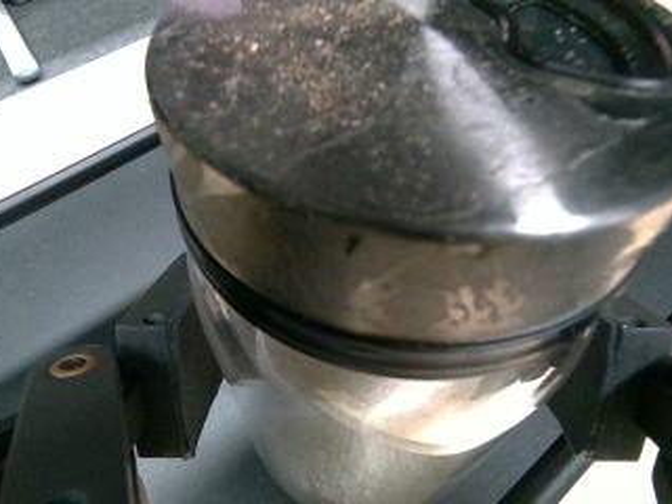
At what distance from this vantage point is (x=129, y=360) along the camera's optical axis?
0.238 ft

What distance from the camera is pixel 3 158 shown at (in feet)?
0.853

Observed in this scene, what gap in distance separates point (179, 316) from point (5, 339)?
0.584ft

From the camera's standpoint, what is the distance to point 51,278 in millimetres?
218

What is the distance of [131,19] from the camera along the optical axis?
165.6 centimetres

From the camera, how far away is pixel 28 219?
238 mm

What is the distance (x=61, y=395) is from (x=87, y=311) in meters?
0.165

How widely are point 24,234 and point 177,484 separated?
0.155 meters

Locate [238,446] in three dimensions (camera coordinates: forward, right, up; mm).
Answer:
(173, -37, -74)

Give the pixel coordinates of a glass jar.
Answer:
(389, 400)

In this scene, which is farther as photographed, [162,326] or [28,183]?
[28,183]

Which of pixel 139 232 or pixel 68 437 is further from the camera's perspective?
pixel 139 232

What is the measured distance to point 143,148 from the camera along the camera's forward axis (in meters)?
0.266

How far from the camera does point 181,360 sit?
7.4 cm

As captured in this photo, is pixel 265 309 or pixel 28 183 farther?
pixel 28 183

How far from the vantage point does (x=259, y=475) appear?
0.167 metres

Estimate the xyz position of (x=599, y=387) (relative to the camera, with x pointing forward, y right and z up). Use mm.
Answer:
(76, 44, -23)

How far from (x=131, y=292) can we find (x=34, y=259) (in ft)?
0.189

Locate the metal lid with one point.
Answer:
[431,135]
